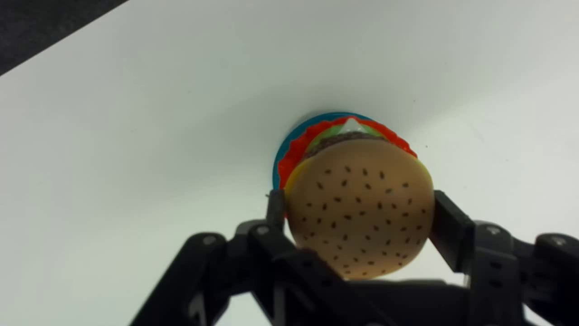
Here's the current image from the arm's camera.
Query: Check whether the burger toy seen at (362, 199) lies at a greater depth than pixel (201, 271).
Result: Yes.
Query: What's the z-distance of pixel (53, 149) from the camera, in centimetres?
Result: 29.0 cm.
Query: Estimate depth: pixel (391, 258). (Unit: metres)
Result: 0.142 m.
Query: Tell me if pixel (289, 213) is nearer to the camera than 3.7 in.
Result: No.
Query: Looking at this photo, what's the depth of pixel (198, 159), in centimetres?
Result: 26.7 cm.
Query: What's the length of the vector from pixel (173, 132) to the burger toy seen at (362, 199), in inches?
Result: 7.3 in.
